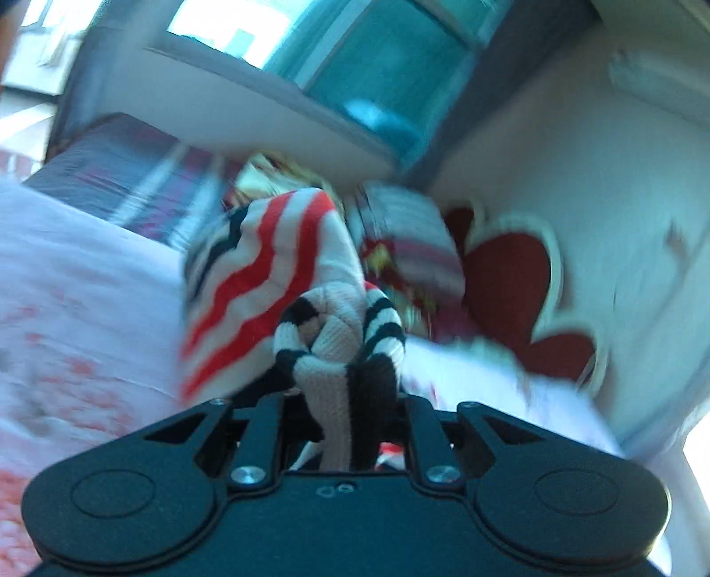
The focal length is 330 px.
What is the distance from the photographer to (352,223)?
5.021ft

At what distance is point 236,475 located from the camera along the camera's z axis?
2.37 inches

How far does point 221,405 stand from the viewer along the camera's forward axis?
0.09 m

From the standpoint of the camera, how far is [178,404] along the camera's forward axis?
227mm

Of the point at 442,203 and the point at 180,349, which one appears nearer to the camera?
the point at 180,349

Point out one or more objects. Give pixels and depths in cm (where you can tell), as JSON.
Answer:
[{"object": "red heart-shaped cushion", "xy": [510, 283], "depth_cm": 146.1}, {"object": "knitted striped garment", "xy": [274, 283]}, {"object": "white bedspread", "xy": [80, 283], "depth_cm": 23.1}]

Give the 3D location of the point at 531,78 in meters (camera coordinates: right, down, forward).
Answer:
(1.149, -1.403, 1.476)

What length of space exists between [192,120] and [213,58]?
0.34 meters

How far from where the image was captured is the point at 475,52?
4.414 feet

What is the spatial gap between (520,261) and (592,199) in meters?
0.52

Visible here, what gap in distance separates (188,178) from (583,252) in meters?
1.73

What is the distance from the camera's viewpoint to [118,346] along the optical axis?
0.738 feet

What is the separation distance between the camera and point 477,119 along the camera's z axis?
163.0 cm

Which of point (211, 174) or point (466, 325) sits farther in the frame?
point (466, 325)

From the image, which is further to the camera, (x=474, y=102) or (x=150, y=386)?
(x=474, y=102)

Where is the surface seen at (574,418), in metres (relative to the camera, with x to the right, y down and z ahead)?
(0.612, 0.318, 0.700)

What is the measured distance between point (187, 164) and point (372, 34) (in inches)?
48.47

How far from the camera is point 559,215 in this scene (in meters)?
1.39
